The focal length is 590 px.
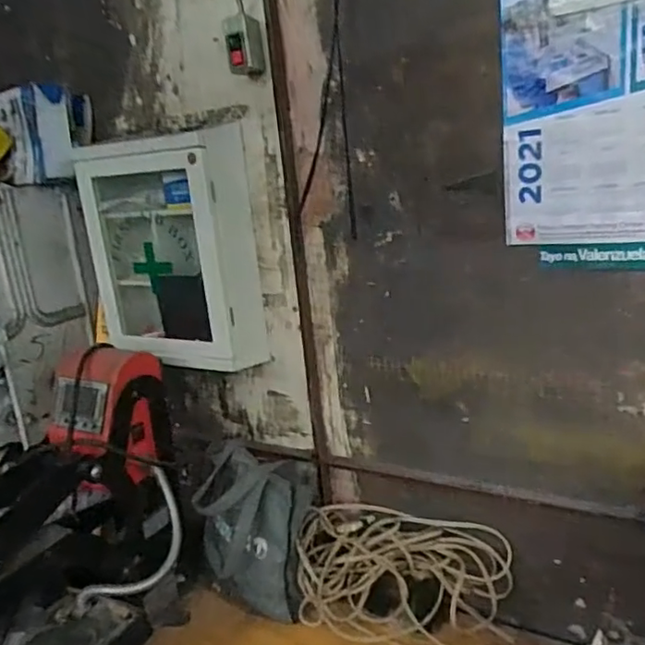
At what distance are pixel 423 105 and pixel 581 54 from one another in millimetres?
219

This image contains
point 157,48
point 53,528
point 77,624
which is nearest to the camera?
point 77,624

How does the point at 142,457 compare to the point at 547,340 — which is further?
the point at 142,457

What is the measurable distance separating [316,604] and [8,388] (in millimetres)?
667

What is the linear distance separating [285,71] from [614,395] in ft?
2.278

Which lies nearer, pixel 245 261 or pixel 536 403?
pixel 536 403

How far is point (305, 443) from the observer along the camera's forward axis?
1.119 metres

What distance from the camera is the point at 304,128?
948 millimetres

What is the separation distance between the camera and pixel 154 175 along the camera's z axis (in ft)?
3.337

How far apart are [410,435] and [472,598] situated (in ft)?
0.917

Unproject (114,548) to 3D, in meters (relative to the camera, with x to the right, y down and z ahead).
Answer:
(-0.391, 0.424, 1.105)

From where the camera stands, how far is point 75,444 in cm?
91.0

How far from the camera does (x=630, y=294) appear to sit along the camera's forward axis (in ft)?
2.574

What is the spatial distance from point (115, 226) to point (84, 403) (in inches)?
13.58

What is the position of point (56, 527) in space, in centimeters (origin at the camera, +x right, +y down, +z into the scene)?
(-42.3, 32.6, 93.7)

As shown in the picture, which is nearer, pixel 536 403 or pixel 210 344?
pixel 536 403

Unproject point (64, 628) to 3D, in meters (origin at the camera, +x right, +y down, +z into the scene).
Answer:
(-0.369, 0.438, 0.842)

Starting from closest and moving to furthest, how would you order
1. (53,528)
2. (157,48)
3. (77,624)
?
(77,624), (53,528), (157,48)

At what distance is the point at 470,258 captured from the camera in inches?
35.31

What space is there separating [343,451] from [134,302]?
48.2 cm

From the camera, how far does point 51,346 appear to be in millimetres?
1152

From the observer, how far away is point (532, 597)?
967 mm

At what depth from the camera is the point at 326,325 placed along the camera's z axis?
3.376 feet
